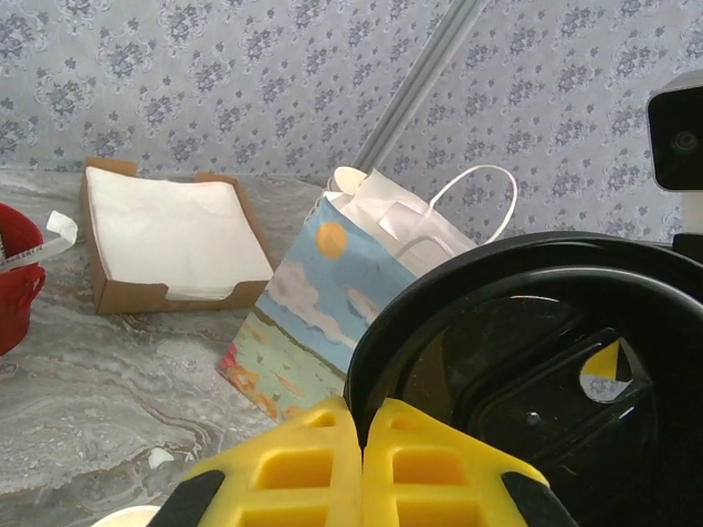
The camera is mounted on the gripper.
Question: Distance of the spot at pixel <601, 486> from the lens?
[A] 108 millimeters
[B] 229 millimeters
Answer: [A] 108 millimeters

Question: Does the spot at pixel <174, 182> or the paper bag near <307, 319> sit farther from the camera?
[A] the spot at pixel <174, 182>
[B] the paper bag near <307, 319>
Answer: [A] the spot at pixel <174, 182>

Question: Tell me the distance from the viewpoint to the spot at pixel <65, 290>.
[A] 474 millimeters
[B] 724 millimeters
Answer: [A] 474 millimeters

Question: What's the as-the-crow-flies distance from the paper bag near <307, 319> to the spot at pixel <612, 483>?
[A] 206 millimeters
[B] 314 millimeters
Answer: [B] 314 millimeters

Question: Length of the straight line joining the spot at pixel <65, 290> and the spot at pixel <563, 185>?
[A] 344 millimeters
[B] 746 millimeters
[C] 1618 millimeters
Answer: [B] 746 millimeters

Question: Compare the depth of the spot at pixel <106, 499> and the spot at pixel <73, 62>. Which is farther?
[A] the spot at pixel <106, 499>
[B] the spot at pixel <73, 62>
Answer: [B] the spot at pixel <73, 62>

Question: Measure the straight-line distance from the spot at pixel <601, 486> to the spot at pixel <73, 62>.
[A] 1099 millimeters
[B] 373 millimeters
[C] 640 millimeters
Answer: [C] 640 millimeters

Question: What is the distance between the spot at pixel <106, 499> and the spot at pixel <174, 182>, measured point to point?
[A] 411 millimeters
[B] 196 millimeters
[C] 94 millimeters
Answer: [A] 411 millimeters

